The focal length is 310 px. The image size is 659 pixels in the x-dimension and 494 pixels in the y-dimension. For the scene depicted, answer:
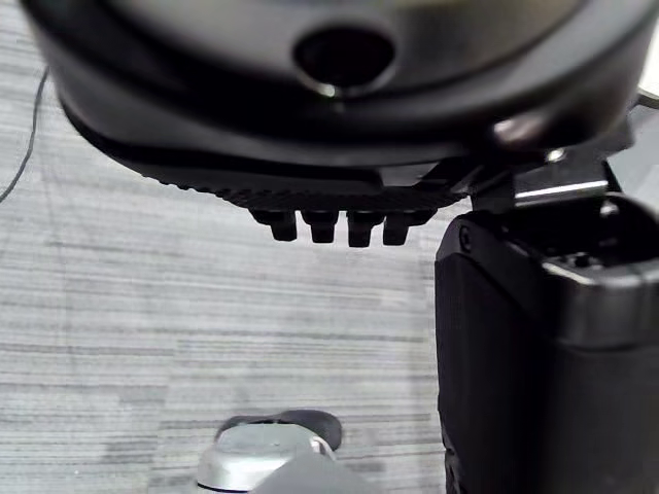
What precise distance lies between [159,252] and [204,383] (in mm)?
260

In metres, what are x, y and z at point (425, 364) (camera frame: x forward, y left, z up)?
(0.633, -0.171, -0.206)

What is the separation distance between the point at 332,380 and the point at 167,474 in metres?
0.303

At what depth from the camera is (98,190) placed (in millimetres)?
593

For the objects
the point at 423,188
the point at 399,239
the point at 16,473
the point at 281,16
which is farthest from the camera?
the point at 16,473

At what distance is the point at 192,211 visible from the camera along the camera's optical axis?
62.1cm

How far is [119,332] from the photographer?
1.767ft

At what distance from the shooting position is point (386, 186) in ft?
0.218

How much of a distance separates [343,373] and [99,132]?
587mm

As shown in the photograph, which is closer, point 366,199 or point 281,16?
point 281,16

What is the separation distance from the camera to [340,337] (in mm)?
612

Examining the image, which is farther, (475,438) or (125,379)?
(125,379)

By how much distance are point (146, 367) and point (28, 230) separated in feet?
1.098

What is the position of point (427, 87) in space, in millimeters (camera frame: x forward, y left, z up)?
(45, -12, 26)

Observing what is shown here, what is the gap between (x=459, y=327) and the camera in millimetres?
74

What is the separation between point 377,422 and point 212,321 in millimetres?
362

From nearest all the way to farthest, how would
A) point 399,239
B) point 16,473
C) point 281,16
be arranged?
point 281,16 → point 399,239 → point 16,473

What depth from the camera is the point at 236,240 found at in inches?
24.54

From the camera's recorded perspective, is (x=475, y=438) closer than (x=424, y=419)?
Yes

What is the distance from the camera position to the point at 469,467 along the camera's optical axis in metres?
0.075

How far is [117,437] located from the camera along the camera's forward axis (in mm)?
500

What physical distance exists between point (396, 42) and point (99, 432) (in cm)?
68.1

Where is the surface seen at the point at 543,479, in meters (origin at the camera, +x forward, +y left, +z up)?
(0.055, -0.036, -0.038)
